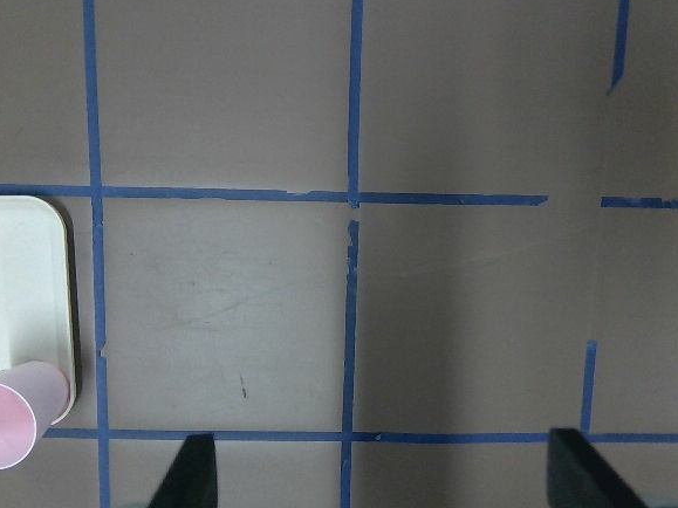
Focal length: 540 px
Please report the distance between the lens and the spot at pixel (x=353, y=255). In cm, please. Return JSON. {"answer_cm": 52.1}
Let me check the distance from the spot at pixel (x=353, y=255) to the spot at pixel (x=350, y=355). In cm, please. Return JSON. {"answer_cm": 9.9}
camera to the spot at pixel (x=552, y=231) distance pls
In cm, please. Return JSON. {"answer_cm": 52.4}
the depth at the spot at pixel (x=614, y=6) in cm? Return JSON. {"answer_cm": 49.5}
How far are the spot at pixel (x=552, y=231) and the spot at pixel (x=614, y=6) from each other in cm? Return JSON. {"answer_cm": 21.3}
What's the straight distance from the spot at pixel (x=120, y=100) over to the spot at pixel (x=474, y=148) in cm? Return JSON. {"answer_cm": 33.1}
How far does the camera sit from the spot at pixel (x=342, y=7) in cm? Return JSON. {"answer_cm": 48.8}
